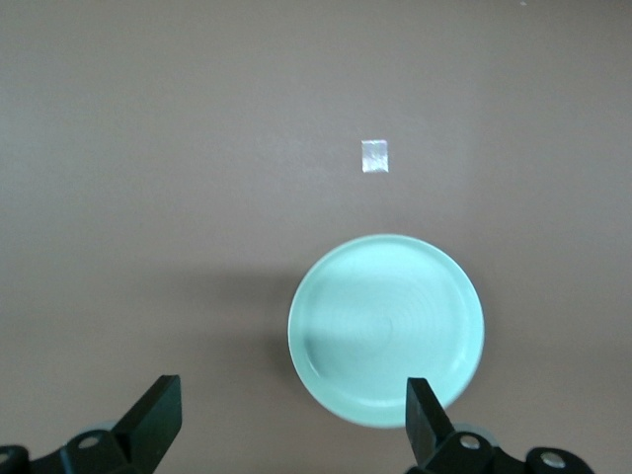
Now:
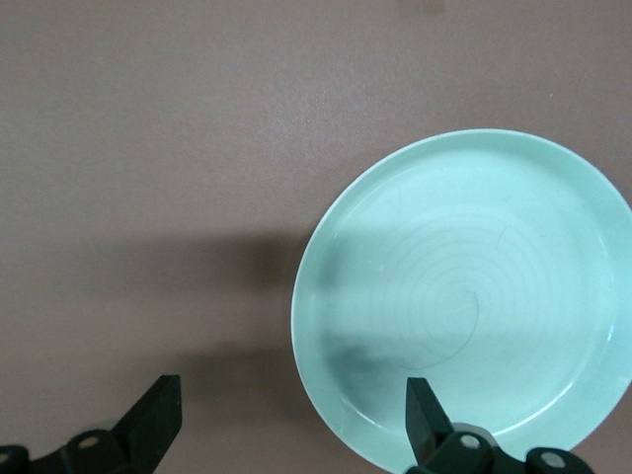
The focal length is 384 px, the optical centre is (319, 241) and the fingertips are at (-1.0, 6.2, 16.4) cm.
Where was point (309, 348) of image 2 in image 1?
[297, 337]
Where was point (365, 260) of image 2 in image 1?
[332, 294]
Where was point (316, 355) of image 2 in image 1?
[300, 341]
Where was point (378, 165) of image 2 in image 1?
[344, 245]
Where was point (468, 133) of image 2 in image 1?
[390, 236]
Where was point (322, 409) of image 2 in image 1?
[299, 369]
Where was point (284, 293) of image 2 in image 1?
[285, 305]
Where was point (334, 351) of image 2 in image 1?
[310, 340]
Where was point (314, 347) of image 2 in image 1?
[300, 336]
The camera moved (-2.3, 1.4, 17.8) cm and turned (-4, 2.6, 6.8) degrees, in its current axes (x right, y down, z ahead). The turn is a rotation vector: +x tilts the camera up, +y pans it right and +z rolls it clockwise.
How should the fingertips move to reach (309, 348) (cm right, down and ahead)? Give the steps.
In image 1: (297, 337)
Lens distortion: small
Without the rotation = (297, 337) rotated by (4, -2.6, -6.8) degrees = (290, 312)
Shift in y = 312 - 348 = -36 px
Pixels from centre = 312 - 241 = 71 px
Depth = (focal length × move down - pixels from centre × move ahead) / shift = (384 × 1.4 - 71 × 17.8) / (-36) = (537.6 - 1263.8) / (-36) = -726.2 / (-36) = 20.2 cm
Right of the camera = (x - centre x) × depth / focal length = (309 - 319) × 20.2 / 384 = -0.5 cm
Down from the camera = (y - centre y) × depth / focal length = (348 - 241) × 20.2 / 384 = 5.6 cm
Offset = (right, down, depth) - fingertips = (-0.5, 5.6, 20.2) - (-1.0, 6.2, 16.4) = (0.5, -0.6, 3.8) cm
Between the fingers? no
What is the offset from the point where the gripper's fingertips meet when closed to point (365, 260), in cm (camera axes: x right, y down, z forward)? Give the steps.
In image 1: (332, 294)
Lens distortion: small
Without the rotation = (332, 294) rotated by (4, -2.6, -6.8) degrees = (319, 266)
Shift in x = 319 - 365 = -46 px
Pixels from centre = 319 - 319 = 0 px
Depth = (focal length × move right - pixels from centre × move ahead) / shift = (384 × (-2.3) - 0 × 17.8) / (-46) = (-883.2 - 0) / (-46) = -883.2 / (-46) = 19.2 cm
Right of the camera = (x - centre x) × depth / focal length = (365 - 319) × 19.2 / 384 = 2.3 cm
Down from the camera = (y - centre y) × depth / focal length = (260 - 241) × 19.2 / 384 = 1.0 cm
Offset = (right, down, depth) - fingertips = (2.3, 1.0, 19.2) - (-1.0, 6.2, 16.4) = (3.3, -5.2, 2.8) cm
Between the fingers? no
